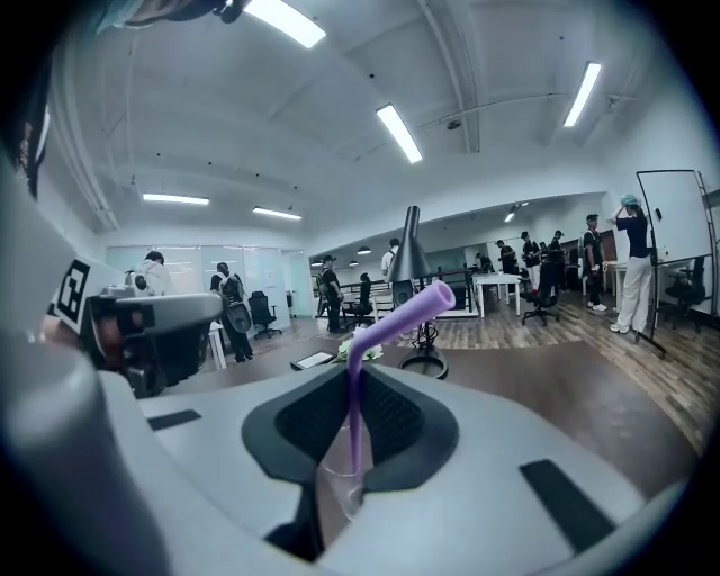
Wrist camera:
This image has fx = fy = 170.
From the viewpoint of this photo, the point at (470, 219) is 4.65 m away.
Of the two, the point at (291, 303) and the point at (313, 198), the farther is the point at (291, 303).
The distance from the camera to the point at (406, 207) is 3.69 m.
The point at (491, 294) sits 4.73 m from the camera.
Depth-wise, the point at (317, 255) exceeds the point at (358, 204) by 1.39 m.
